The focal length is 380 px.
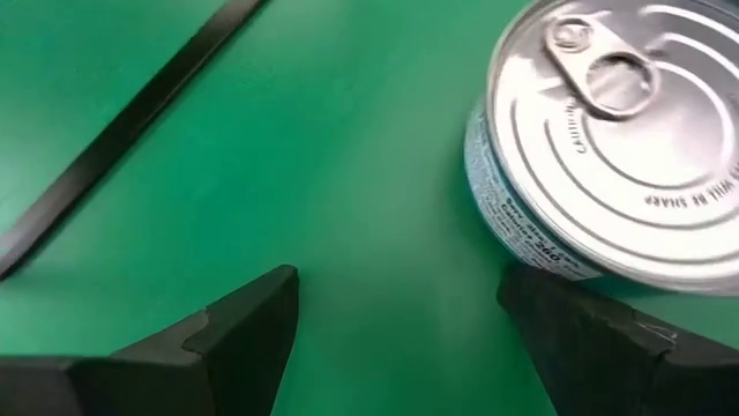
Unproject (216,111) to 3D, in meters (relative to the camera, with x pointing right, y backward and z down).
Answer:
(-0.051, -0.122, -0.033)

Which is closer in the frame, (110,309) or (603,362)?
(603,362)

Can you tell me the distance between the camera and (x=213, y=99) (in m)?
0.123

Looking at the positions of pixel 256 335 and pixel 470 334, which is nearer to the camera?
pixel 256 335

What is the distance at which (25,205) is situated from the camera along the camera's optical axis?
113 millimetres

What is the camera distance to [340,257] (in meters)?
0.109

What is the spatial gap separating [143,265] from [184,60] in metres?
0.069

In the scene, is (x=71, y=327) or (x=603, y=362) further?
(x=71, y=327)

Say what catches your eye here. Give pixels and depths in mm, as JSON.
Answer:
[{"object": "silver tin", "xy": [619, 138], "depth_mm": 84}]

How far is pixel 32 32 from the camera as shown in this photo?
130 mm

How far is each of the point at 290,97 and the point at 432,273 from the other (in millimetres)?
72

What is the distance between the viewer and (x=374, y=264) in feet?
0.356

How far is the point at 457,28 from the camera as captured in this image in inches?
5.07

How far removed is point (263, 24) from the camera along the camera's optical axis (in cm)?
13.0

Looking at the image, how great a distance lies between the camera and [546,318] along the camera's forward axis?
86 mm

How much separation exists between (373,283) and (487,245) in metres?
0.035

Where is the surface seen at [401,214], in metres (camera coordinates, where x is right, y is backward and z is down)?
(0.009, -0.112, 0.001)

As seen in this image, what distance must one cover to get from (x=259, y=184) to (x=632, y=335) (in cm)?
9.9
